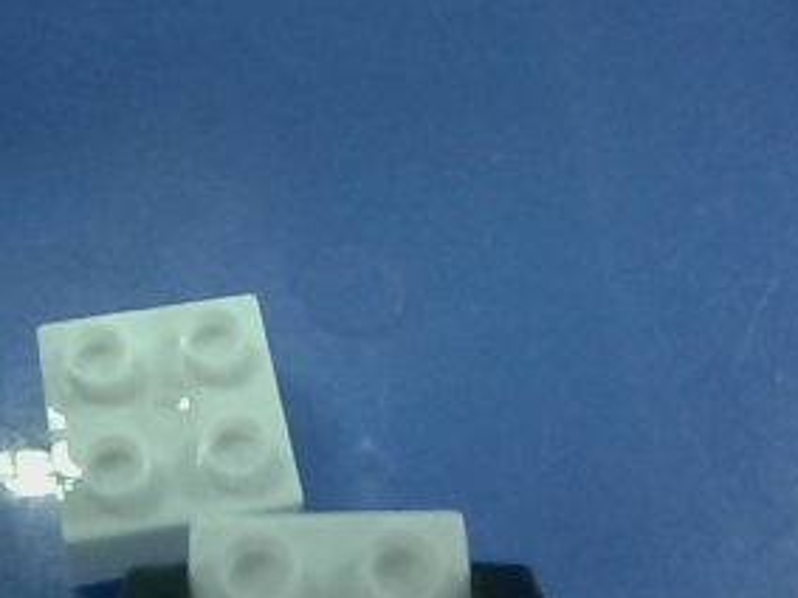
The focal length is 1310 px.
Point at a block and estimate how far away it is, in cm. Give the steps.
Pixel: (159, 399)
Edges: (54, 455), (282, 420)
Apparent size = √((282 − 54)² + (455 − 420)²) = 231 px
Real size ≈ 3.1 cm
Depth = focal length × real size / apparent size = 1310 × 3.1 / 231 = 17.6 cm
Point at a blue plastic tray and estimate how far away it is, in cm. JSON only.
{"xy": [610, 21], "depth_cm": 24.9}
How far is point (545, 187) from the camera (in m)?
0.23
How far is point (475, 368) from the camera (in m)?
0.21
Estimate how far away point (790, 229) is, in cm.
22.4
